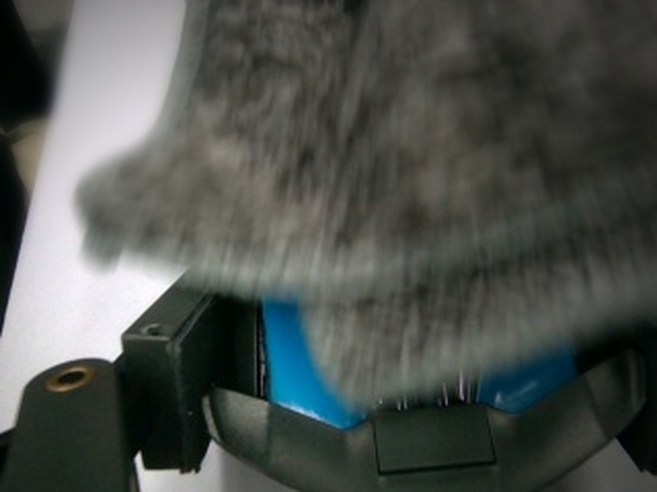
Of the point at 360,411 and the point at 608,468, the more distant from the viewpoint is the point at 608,468.
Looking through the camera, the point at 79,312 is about 0.11 metres away.
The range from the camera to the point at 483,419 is 0.06 metres.
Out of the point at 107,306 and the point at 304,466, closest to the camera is the point at 304,466.
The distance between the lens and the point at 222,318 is 0.08 metres.
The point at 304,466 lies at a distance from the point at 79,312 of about 0.08 metres.
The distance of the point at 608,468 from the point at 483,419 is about 0.05 metres.
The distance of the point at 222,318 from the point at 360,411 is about 0.03 metres.
